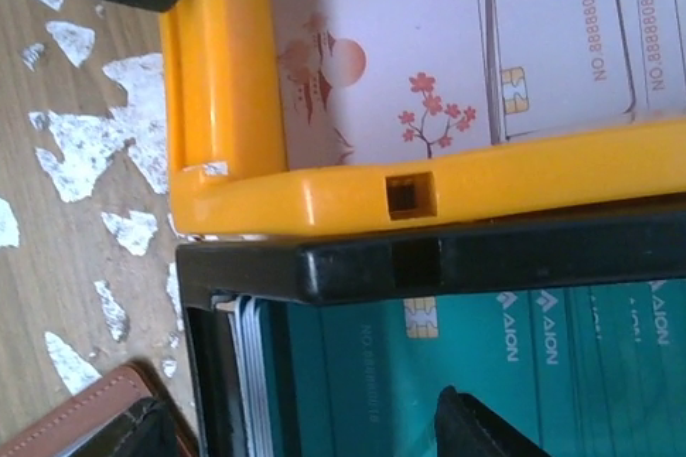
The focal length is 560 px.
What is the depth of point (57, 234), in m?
0.176
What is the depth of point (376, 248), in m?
0.081
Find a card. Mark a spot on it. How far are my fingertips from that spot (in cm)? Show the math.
Where the fingertips would meet: pixel (306, 426), depth ≈ 9.6 cm
Card: pixel (563, 67), depth ≈ 13.6 cm
Forward = object depth - fingertip depth = 13.6 - 9.6 = 4.0 cm
Right of the fingertips ≈ 6.4 cm
Down from the fingertips ≈ -7.5 cm
Total distance = sqrt(forward^2 + right^2 + down^2) = sqrt(4.0^2 + 6.4^2 + (-7.5)^2) = 10.6 cm
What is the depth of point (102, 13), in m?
0.171
